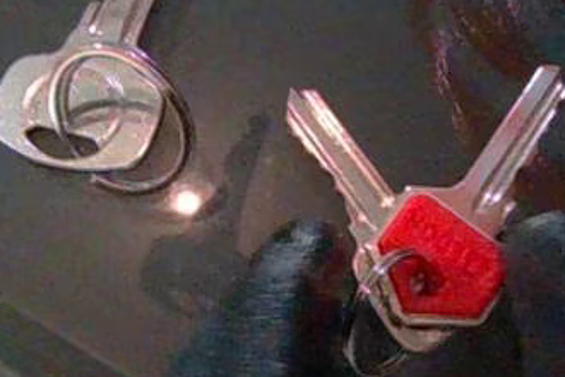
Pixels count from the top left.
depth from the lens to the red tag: 4 in.
